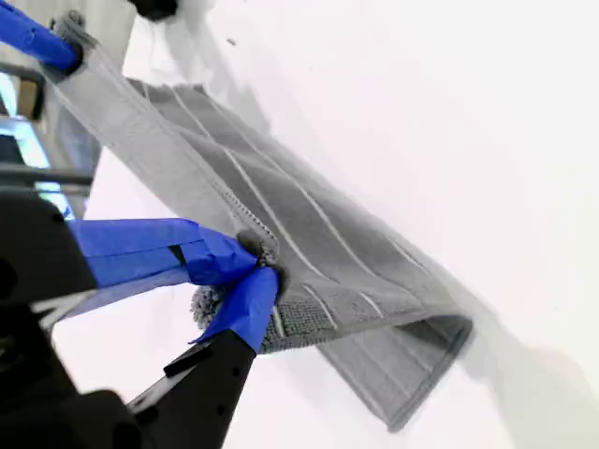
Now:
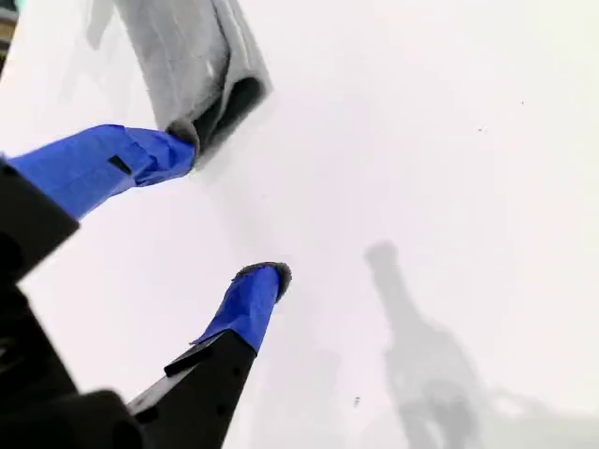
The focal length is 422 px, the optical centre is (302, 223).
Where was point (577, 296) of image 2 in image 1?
out of view
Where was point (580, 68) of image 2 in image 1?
out of view
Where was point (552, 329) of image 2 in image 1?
out of view
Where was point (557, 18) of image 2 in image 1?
[583, 221]
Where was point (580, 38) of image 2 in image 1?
out of view
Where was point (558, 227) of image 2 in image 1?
out of view
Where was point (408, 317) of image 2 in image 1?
out of view
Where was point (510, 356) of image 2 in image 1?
out of view
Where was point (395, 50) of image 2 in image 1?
[439, 258]
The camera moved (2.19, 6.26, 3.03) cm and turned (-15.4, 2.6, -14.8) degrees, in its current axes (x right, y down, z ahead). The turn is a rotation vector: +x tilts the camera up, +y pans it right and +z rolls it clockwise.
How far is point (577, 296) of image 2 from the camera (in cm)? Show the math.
In image 1: out of view, so can't triangulate
Estimated depth: about 16.7 cm
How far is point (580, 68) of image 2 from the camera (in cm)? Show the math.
In image 1: out of view, so can't triangulate
Estimated depth: about 17.0 cm
